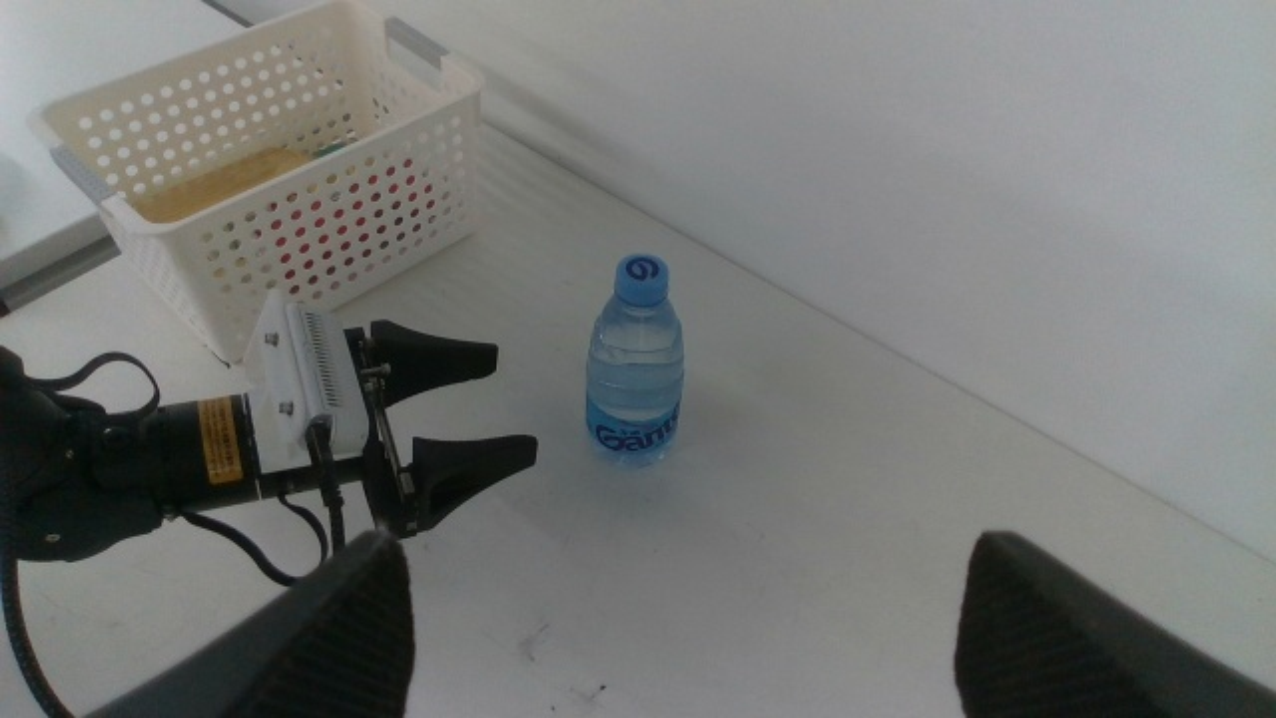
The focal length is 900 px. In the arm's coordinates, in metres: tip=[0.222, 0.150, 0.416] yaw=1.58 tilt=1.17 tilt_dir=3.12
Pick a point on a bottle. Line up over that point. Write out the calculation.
Bottle: pixel (637, 359)
Where the gripper would land: below the image
Gap right in the image ≈ 0.012 m
Gap up in the image ≈ 0.339 m
Image right, in the arm's axes = (cos(yaw), sin(yaw)) = (cos(1.58), sin(1.58)) = (-0.009, 1.000)
Image up, in the arm's axes = (-sin(yaw), cos(yaw)) = (-1.000, -0.009)
Move = gap right · image right + gap up · image up = 0.012 · (-0.009, 1.000) + 0.339 · (-1.000, -0.009) = (-0.339, 0.009) m
Goal = tip + move = (0.222, 0.150) + (-0.339, 0.009) = (-0.117, 0.159) m
Distance to move = √((-0.339)² + 0.009²) = 0.339 m
Lined up to begin with (within 0.02 m)? 0.339 ≥ 0.02, so no
